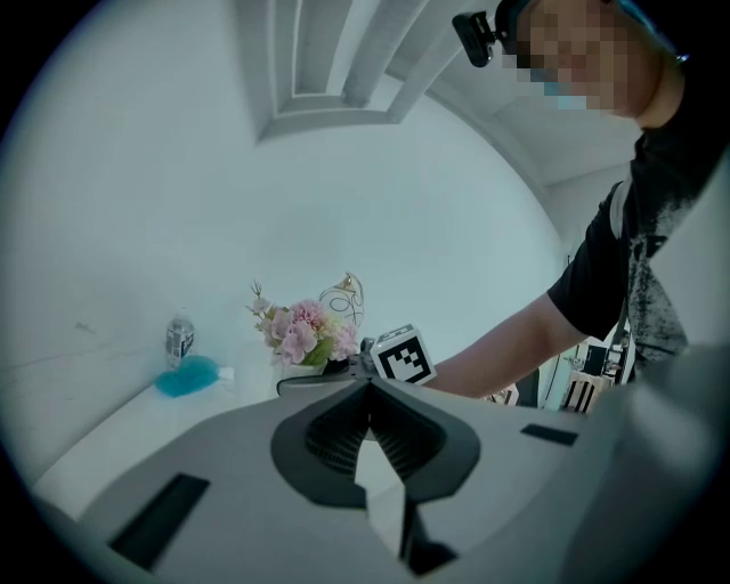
- Is the separation between the spot at (224,379) and the camera under 8 inches? Answer yes or no.
= No.
- In this image, which is closer: the spot at (366,233) or the spot at (228,384)?
= spot at (228,384)
- What's the spatial distance between the spot at (244,162) and the spot at (375,226) in inches? Round it. Digits only.
= 22
- How far off is the spot at (375,226) from whoever took this picture in inches? Round it. Digits only.
= 25
- Report the depth value at the spot at (244,162). I need it in inches. Round it. Digits only.
= 18
- Estimate the distance between the camera and the spot at (475,155). I need it in inches. Round it. Digits only.
= 33
- From this vantage point, how far off is the spot at (379,179) in inches? Round it. Digits only.
= 25
- In three-dimensional space, how far apart are the spot at (228,384) and the spot at (475,155) in inches? Round it. Digits only.
= 66
